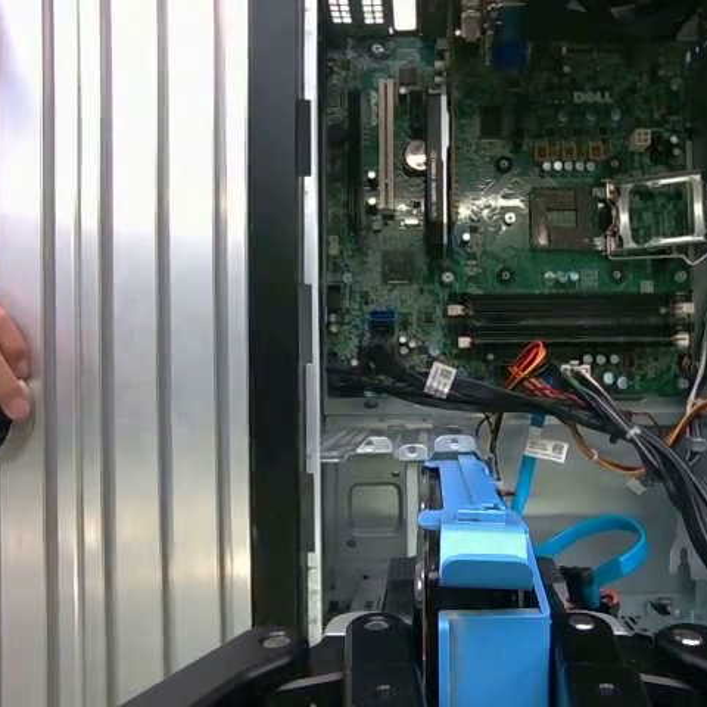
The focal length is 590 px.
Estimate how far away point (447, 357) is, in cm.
38.8
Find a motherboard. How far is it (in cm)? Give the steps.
Pixel: (469, 220)
Edge pixels: (504, 362), (510, 47)
Size in the image = √((510 - 504)² + (362 - 47)²) = 315 px
Physical size ≈ 21.0 cm
Distance = focal length × physical size / size in the image = 590 × 21.0 / 315 = 39.3 cm
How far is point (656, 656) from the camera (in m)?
0.110
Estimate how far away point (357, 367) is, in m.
0.363
